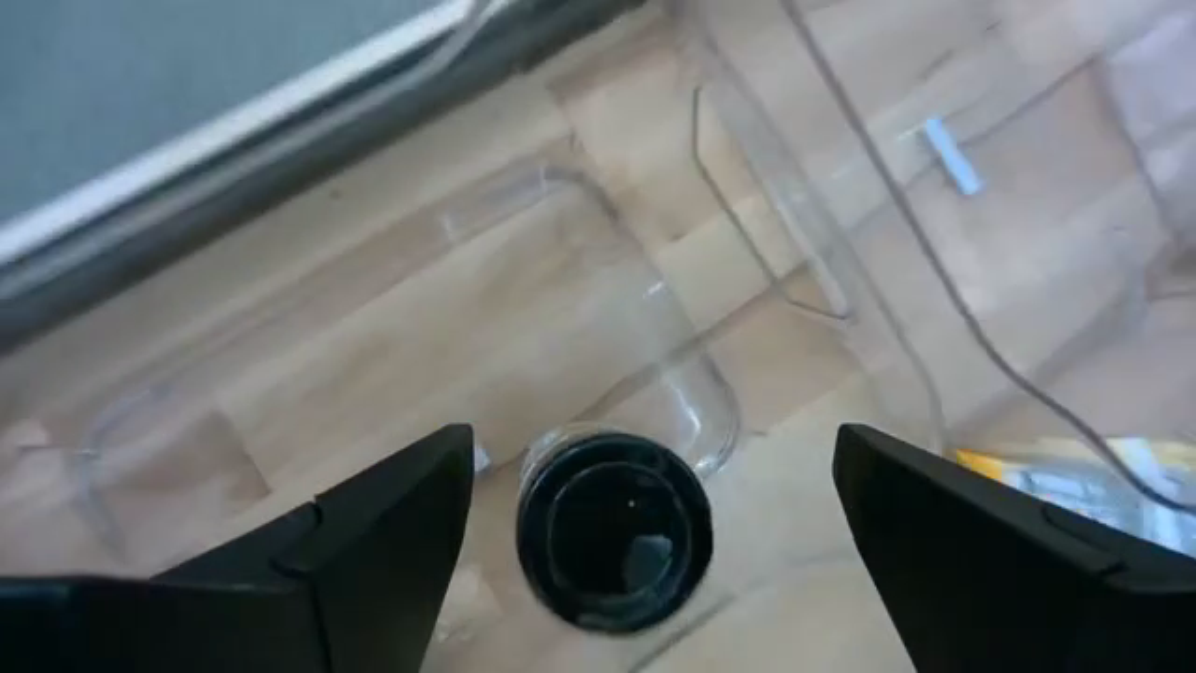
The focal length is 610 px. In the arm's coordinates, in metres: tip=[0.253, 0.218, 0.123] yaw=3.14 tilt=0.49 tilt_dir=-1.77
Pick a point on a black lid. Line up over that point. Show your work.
Black lid: pixel (612, 535)
Spot straight below the gripper: (636, 443)
Gap right in the image: about -0.006 m
Gap up in the image: about -0.020 m
Image right, in the arm's axes = (cos(yaw), sin(yaw)) = (cos(3.14), sin(3.14)) = (-1.000, 0.002)
Image up, in the arm's axes = (-sin(yaw), cos(yaw)) = (-0.002, -1.000)
Move = gap right * image right + gap up * image up = -0.006 * (-1.000, 0.002) + (-0.020) * (-0.002, -1.000) = (0.006, 0.020) m
Target = tip + move = (0.253, 0.218) + (0.006, 0.020) = (0.259, 0.238) m
Distance to move = sqrt(0.006^2 + 0.020^2) = 0.021 m
Lined up already (within 0.02 m)? 0.021 >= 0.02, so no
